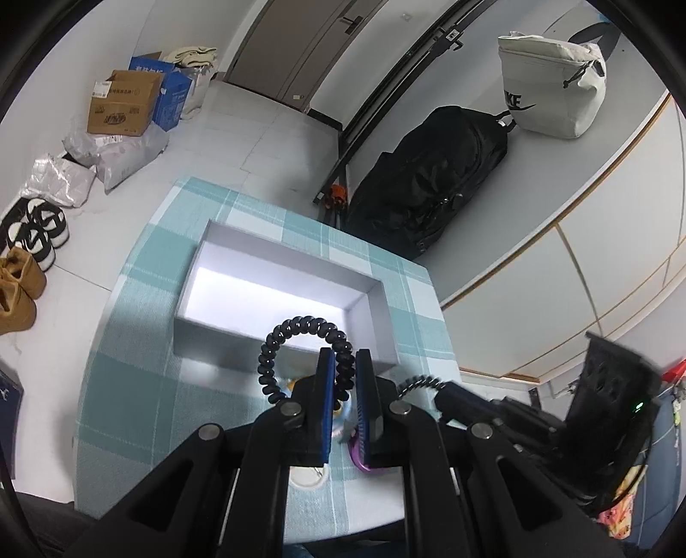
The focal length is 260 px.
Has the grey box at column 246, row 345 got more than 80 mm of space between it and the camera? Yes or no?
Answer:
Yes.
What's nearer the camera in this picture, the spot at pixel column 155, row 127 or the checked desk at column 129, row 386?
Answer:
The checked desk at column 129, row 386.
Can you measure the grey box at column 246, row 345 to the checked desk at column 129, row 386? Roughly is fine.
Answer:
10 cm.
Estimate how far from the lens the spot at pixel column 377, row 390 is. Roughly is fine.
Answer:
9 cm.
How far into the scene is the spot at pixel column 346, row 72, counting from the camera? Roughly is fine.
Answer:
168 cm.
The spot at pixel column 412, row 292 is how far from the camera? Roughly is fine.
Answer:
42 cm.
